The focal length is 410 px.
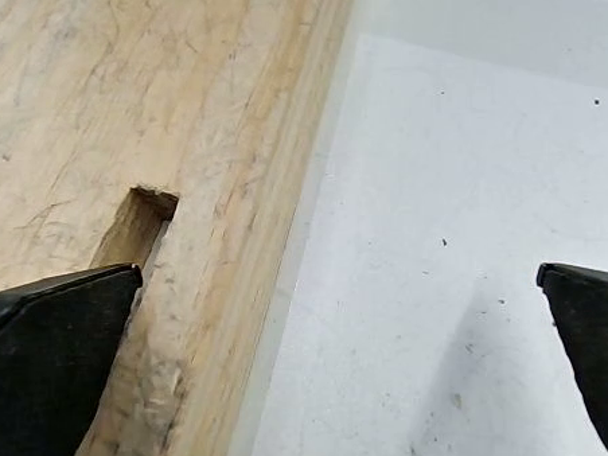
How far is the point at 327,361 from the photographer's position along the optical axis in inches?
4.10

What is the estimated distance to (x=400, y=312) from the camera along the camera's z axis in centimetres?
10.7

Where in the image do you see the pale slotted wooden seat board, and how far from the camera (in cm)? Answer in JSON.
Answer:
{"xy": [78, 106], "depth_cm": 11.7}

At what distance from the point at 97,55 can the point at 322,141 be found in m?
0.067

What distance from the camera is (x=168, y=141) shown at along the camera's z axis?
108 millimetres

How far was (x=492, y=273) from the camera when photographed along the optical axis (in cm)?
10.8

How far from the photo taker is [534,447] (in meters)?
0.088

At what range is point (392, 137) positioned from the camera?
13.2 centimetres

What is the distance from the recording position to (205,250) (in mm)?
94

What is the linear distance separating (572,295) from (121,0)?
14.5 centimetres

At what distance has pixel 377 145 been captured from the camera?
13.2 cm

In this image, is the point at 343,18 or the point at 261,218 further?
the point at 343,18

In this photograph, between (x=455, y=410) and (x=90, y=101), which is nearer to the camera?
(x=455, y=410)

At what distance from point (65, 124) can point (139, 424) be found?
0.261 ft

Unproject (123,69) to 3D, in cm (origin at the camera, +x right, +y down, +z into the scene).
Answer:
(-4.9, -4.3, 12.0)

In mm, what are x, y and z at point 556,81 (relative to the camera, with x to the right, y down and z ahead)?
(84, -49, 132)

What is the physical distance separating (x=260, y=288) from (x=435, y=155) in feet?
0.229

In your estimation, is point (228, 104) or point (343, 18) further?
point (343, 18)
